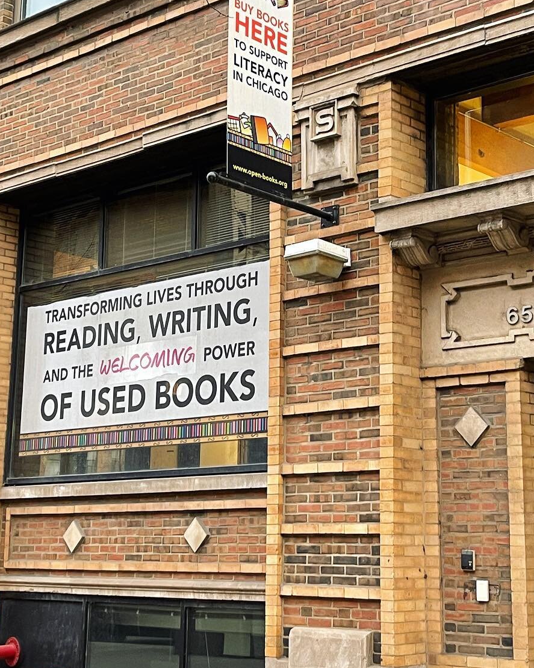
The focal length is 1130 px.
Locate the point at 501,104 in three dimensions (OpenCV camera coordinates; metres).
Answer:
(1.76, -1.72, 8.33)

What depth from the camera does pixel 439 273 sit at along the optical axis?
8.35 metres

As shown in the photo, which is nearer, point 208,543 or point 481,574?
point 481,574

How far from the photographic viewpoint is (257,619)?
9.25 metres

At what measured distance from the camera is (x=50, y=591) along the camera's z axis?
11.0 metres

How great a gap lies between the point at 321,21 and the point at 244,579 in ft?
15.0

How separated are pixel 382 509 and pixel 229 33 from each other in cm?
352

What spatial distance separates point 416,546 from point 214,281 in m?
3.21

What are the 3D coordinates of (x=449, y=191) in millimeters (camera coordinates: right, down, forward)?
(1278, -1000, 7845)

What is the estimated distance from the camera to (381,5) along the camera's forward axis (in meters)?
8.59

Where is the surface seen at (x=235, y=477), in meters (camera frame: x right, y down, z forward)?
(-0.26, 1.19, 9.49)

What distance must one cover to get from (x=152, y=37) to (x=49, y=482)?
4.41m

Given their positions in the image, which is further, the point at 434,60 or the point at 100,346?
the point at 100,346

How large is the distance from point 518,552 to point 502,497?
0.39 metres

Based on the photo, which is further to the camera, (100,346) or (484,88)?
(100,346)

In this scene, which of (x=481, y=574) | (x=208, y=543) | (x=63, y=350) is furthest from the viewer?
(x=63, y=350)

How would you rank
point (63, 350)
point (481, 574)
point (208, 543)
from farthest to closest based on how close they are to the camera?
point (63, 350) → point (208, 543) → point (481, 574)

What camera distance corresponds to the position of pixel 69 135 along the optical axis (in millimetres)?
11046

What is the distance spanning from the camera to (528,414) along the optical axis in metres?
7.80

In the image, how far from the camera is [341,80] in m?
8.74

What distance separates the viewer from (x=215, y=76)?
9.73 m

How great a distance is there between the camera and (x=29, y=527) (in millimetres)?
11366

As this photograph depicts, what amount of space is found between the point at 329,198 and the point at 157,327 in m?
2.56
